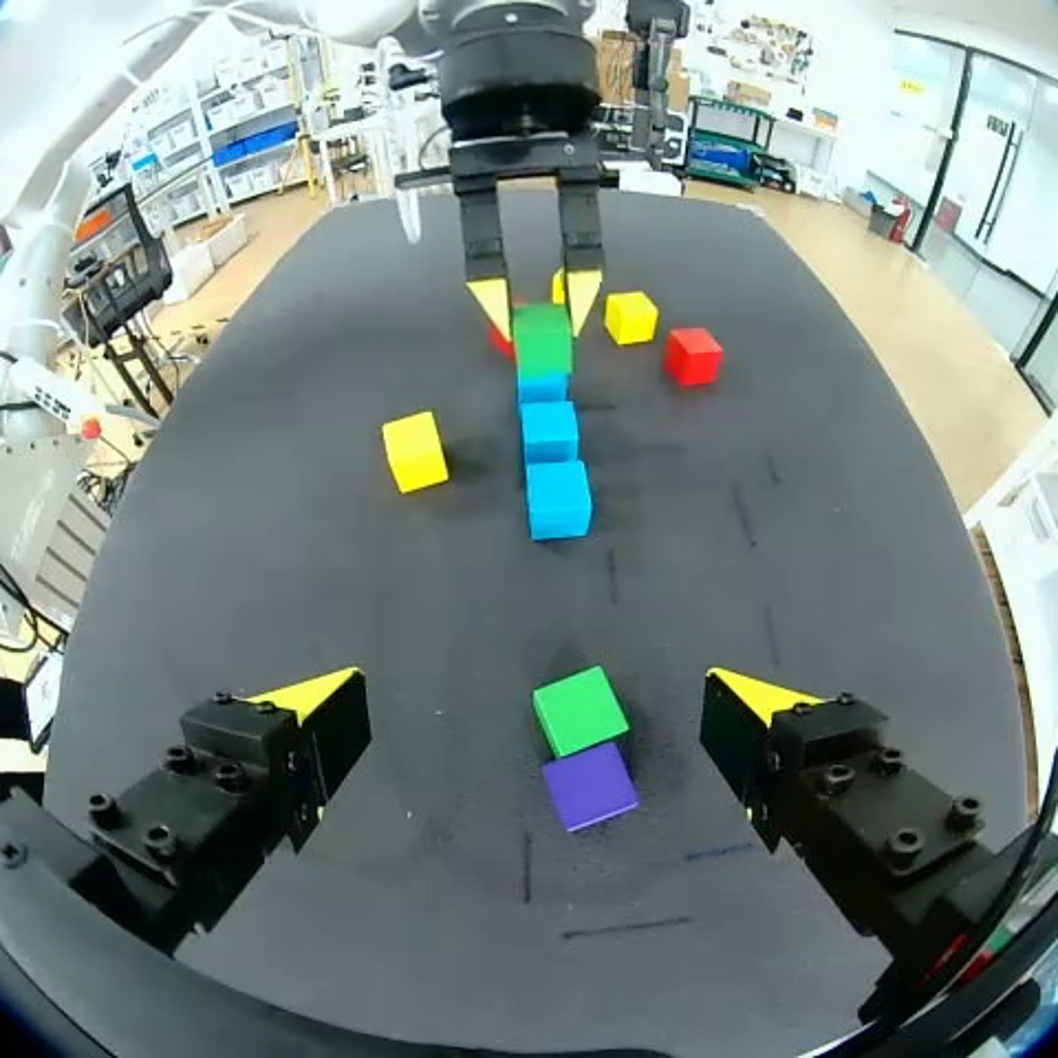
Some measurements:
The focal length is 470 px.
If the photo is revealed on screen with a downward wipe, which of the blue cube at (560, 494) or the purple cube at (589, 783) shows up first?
The blue cube.
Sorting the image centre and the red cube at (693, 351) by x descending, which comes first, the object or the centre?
The object.
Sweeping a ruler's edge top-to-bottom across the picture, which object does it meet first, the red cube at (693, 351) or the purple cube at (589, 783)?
The red cube.
